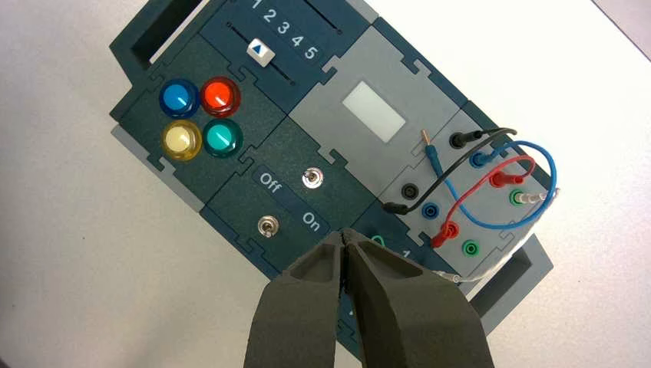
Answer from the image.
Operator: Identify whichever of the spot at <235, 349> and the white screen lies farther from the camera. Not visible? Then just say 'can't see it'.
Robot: spot at <235, 349>
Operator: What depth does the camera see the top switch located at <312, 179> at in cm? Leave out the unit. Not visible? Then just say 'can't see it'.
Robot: 26.3
